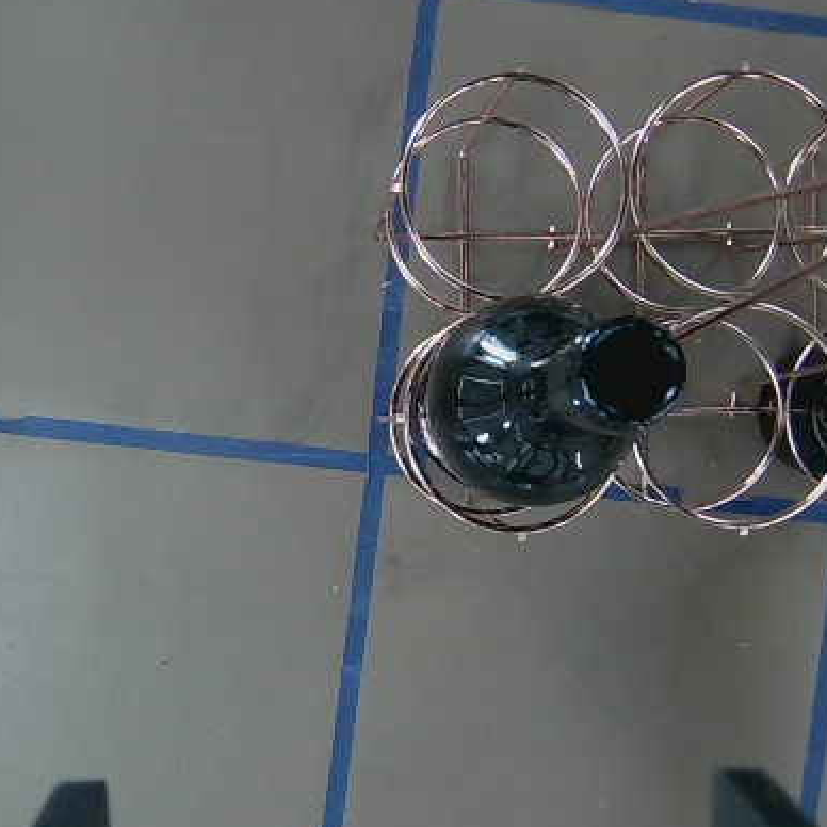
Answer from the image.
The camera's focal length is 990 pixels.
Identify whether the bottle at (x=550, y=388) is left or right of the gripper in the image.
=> right
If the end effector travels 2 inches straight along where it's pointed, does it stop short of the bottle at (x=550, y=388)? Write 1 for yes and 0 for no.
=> 1
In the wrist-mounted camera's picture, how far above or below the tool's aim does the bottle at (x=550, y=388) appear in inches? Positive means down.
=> -2.4
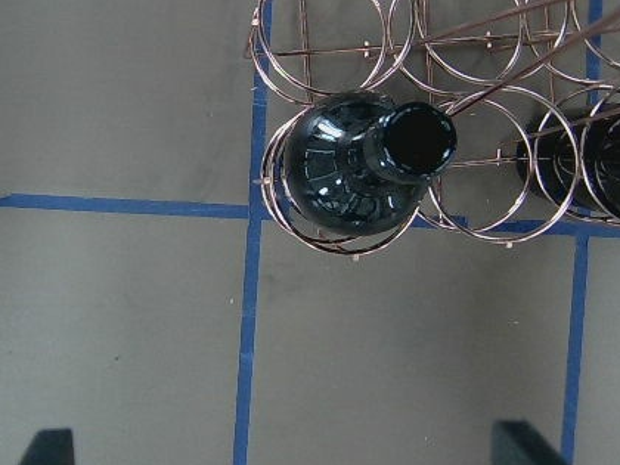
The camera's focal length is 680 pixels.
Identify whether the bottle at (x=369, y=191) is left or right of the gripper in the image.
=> right
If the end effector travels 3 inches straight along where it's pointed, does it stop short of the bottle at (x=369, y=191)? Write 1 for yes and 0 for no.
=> 1
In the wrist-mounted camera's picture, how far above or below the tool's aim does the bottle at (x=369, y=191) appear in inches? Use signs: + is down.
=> -1.7
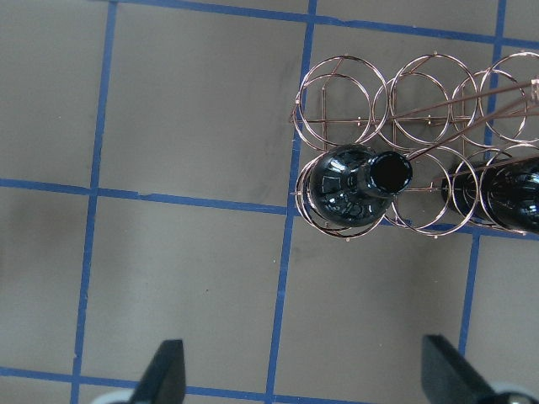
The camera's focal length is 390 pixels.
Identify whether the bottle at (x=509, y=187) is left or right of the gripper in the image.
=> right
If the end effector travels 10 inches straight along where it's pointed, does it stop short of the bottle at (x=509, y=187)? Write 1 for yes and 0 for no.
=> 0
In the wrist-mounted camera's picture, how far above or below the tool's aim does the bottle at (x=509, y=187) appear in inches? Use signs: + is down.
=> -2.1
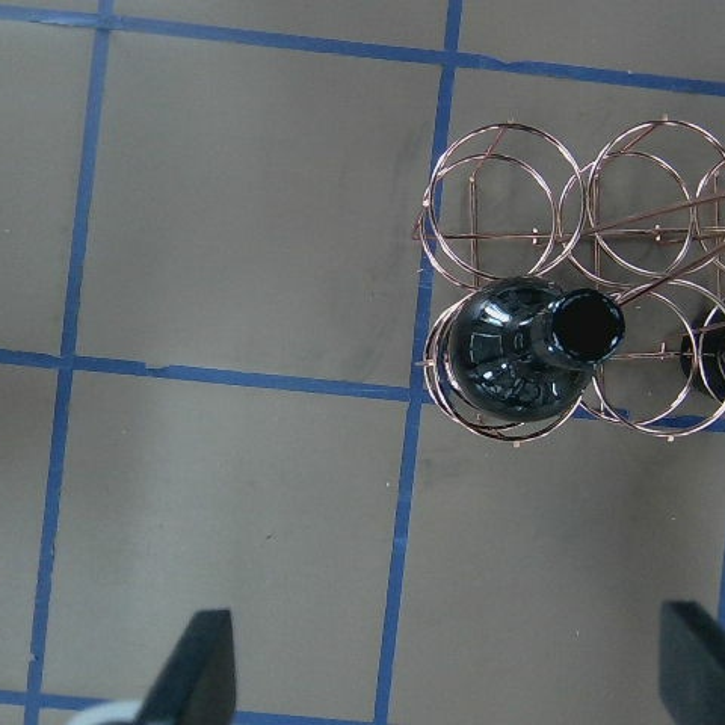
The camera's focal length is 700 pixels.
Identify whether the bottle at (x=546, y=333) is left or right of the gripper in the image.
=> right
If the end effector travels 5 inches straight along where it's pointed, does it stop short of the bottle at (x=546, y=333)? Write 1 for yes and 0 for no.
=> 0
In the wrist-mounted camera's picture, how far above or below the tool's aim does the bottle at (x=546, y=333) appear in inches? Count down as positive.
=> -2.4
